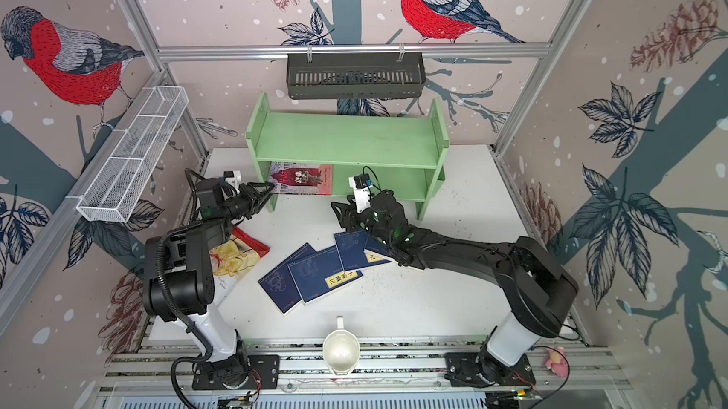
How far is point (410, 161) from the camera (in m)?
0.815
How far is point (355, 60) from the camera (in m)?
0.947
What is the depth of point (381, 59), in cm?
94.2
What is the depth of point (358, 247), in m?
0.936
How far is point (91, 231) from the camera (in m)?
0.721
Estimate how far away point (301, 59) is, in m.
0.929
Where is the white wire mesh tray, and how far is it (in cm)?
(121, 176), 74.4 cm
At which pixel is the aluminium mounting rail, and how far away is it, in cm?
(557, 369), 72.9 cm
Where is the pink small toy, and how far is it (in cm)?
(555, 361), 73.8 cm
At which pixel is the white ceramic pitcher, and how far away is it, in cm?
(341, 347), 76.6 cm
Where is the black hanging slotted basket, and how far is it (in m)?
(310, 75), 0.953 m
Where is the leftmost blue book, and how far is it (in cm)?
(279, 284), 87.6 cm
